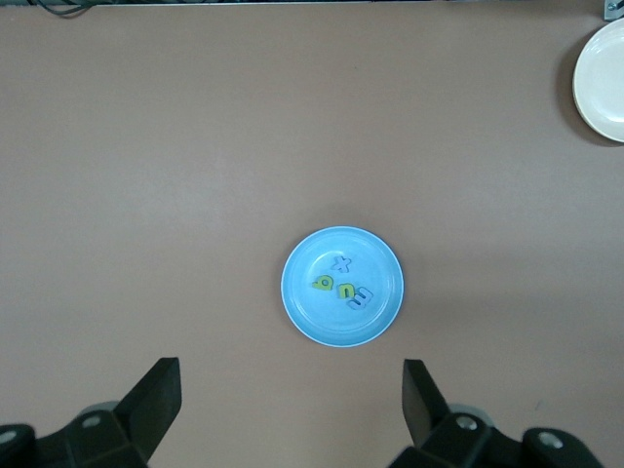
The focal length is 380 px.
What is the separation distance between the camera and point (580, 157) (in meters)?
0.631

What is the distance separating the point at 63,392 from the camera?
65.5 centimetres

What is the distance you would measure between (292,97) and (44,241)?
49.1cm

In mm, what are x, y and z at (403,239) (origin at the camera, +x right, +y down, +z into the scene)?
(149, 2, 639)

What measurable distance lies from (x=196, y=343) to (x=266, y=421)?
18.3 centimetres

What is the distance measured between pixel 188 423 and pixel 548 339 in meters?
0.640

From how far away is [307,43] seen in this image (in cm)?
62.7

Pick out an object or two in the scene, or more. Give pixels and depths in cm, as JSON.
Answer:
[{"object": "blue plate", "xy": [322, 318], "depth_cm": 64.2}, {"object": "empty cream-beige plate", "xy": [603, 68], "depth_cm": 61.0}]

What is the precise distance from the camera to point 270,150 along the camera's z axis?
0.635m

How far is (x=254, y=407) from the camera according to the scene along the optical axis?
654 millimetres

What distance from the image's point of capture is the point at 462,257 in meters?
0.639

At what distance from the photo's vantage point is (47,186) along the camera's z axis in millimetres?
640

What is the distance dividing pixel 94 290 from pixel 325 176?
1.451 ft

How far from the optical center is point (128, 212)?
641 mm

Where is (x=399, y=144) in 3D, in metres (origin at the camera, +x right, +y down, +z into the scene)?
(0.141, -0.157, 0.633)
